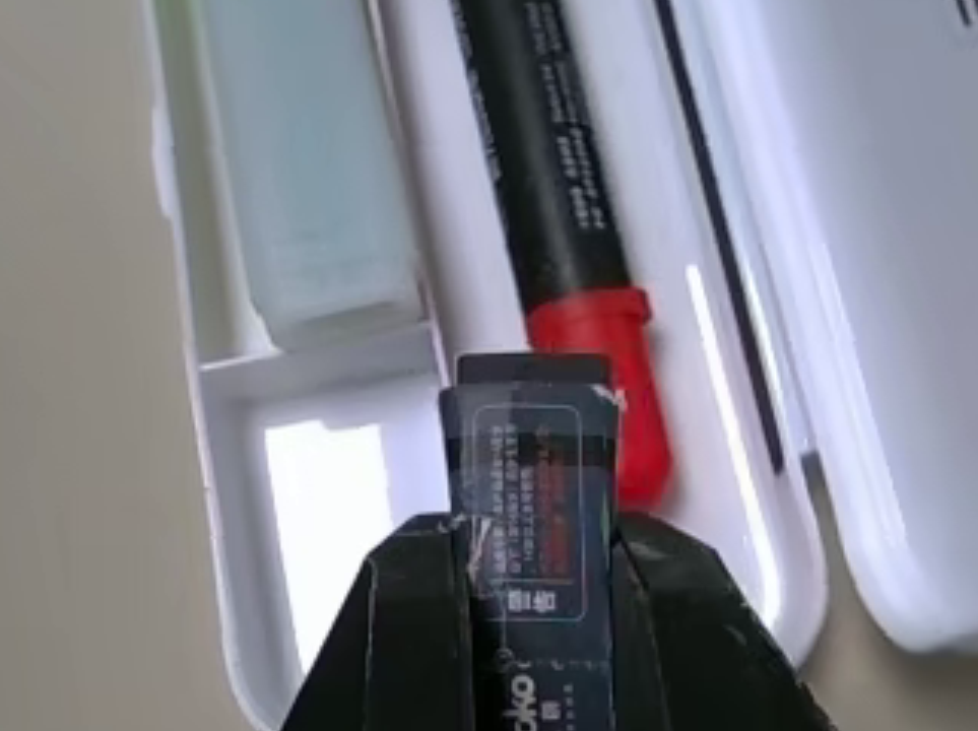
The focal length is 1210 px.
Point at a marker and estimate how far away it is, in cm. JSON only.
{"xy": [586, 306], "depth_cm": 17.7}
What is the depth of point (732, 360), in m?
0.187
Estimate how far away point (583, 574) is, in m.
0.115
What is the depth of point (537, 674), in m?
0.113
